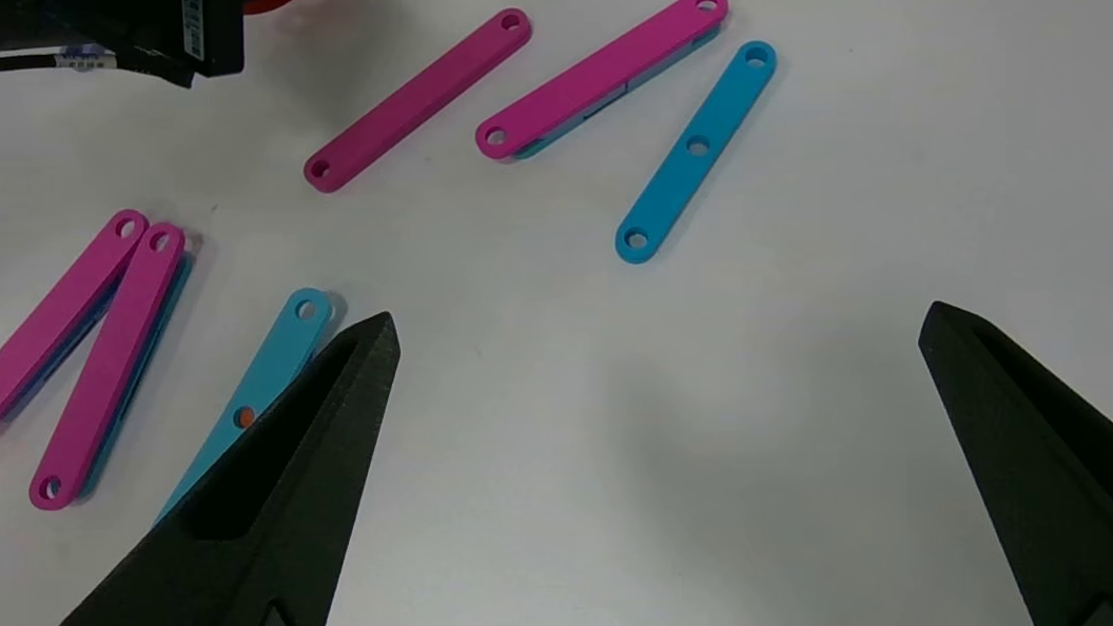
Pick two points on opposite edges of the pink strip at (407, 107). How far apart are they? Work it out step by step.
Actual size ≈ 12.8 cm
Endpoints: (311, 183), (525, 16)
Size in the image = √((525 − 311)² + (183 − 16)²) = 271 px
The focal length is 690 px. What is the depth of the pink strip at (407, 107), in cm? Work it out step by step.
Distance from the camera = focal length × actual size ÷ size in the image = 690 × 12.8 ÷ 271 = 32.6 cm
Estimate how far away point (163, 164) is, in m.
0.33
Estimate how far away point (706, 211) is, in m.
0.29
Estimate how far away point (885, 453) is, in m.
0.26
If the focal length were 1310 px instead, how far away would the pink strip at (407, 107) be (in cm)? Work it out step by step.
Distance from the camera = focal length × actual size ÷ size in the image = 1310 × 12.8 ÷ 271 = 61.9 cm
